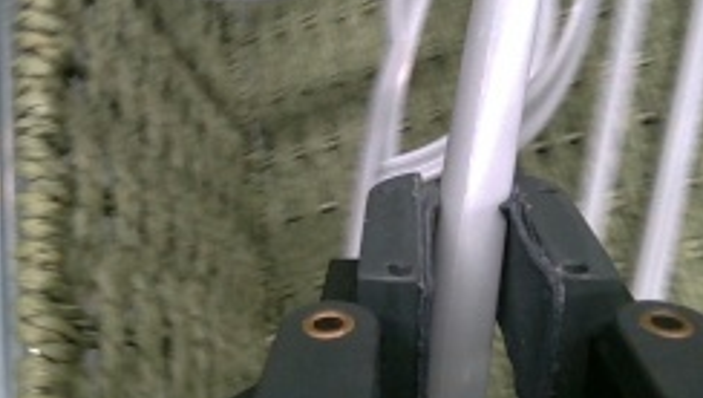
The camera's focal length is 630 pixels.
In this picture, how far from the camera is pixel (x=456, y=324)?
roughly 0.090 m

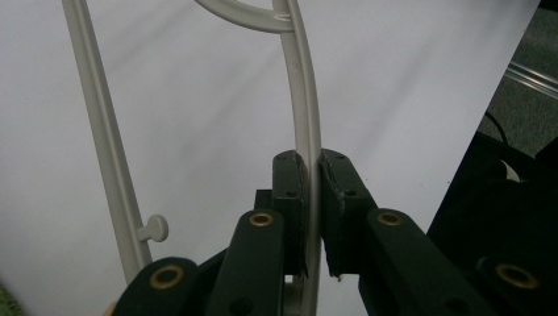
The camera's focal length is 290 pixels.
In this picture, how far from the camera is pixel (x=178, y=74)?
roughly 0.257 m

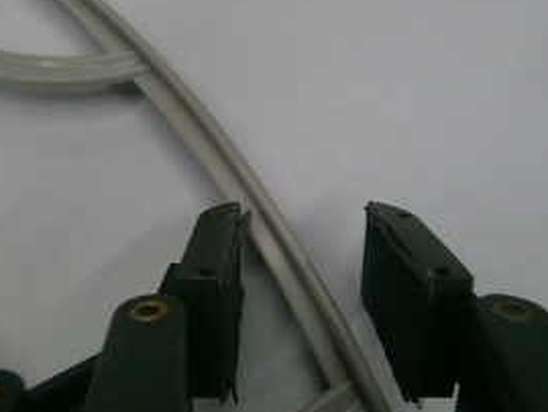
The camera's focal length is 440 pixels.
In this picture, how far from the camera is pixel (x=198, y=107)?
roughly 0.116 m

